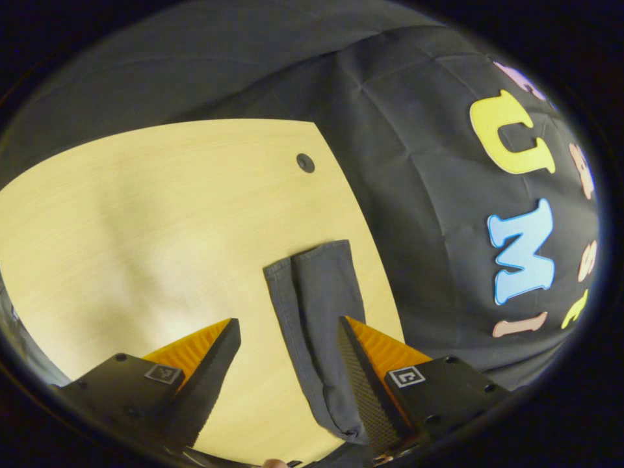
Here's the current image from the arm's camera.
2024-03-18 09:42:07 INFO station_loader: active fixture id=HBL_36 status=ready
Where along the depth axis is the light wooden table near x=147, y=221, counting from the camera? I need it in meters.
approximately 0.171 m
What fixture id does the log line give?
HBL_36
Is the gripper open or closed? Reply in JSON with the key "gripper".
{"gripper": "open"}
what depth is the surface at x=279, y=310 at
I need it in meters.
approximately 0.256 m
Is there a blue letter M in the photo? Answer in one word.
Yes
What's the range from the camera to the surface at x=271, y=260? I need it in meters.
approximately 0.269 m
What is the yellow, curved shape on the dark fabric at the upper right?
It is a letter U.
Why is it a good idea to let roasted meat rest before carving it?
Resting helps the meat hold on to its juices, so less liquid runs out when it is cut.
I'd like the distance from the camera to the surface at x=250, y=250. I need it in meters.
approximately 0.251 m
